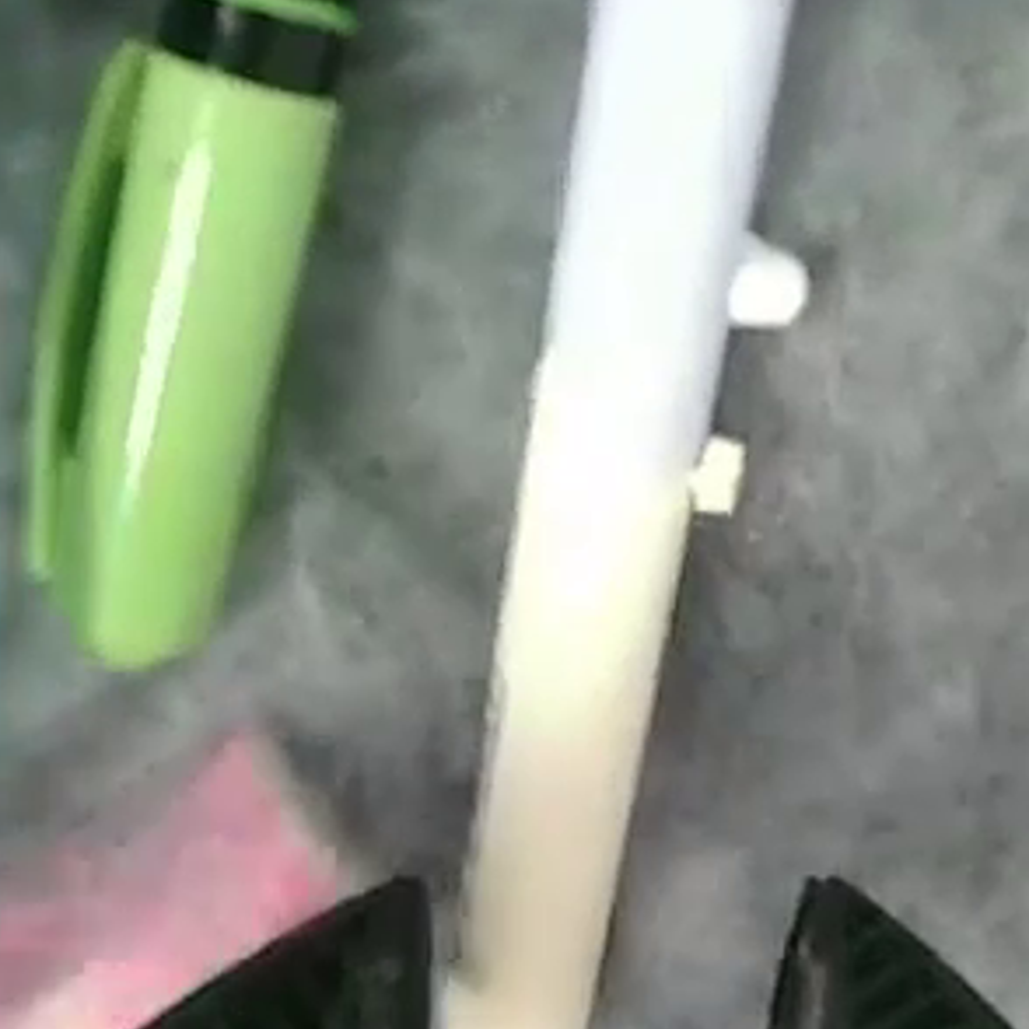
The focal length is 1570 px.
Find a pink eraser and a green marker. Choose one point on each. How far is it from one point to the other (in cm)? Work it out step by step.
Pink eraser: at (89, 943), depth ≈ 12.5 cm
Green marker: at (197, 187), depth ≈ 9.7 cm
Difference across the image ≈ 5.3 cm
Depth difference = 12.5 - 9.7 = 2.8 cm
Distance = sqrt(difference across the image^2 + depth difference^2) = sqrt(5.3^2 + 2.8^2) = 6.0 cm
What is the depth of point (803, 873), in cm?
13.1
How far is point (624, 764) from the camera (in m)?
0.118
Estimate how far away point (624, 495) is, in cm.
10.7
